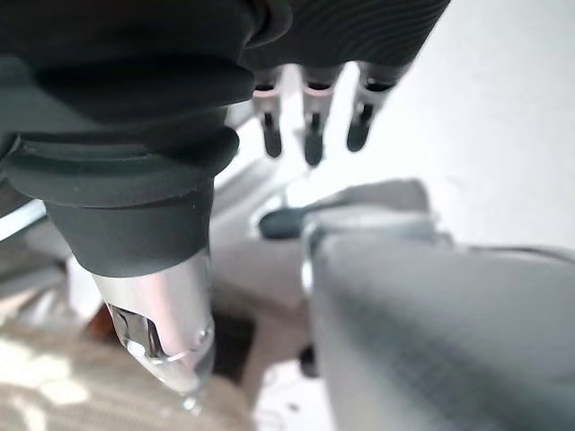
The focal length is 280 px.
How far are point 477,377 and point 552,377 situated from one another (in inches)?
0.89

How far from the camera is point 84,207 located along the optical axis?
0.07m

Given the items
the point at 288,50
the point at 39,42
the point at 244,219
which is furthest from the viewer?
the point at 244,219

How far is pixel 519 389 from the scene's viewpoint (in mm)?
98

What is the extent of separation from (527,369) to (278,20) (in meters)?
0.14

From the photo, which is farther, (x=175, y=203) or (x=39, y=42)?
(x=175, y=203)

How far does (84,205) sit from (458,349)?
0.14m

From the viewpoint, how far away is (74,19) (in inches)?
1.64

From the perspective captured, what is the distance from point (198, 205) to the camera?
0.260 ft

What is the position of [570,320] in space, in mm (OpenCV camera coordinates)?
(121, 37, 114)

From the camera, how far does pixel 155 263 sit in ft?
0.27

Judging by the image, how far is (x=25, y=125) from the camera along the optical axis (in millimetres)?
51

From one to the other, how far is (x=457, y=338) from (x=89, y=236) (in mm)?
143

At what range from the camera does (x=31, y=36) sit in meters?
0.04

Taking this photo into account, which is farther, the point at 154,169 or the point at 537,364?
the point at 537,364

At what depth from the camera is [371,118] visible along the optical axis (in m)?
0.17

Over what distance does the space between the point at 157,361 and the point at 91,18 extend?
9.8 centimetres

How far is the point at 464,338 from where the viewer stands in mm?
121

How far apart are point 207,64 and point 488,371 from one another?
138 mm

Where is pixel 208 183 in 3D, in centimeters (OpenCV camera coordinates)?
(-1.8, -1.3, 7.9)

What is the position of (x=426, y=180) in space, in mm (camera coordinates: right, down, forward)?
(325, -105, 606)

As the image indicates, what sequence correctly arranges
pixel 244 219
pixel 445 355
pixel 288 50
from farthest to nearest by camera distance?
pixel 244 219, pixel 445 355, pixel 288 50
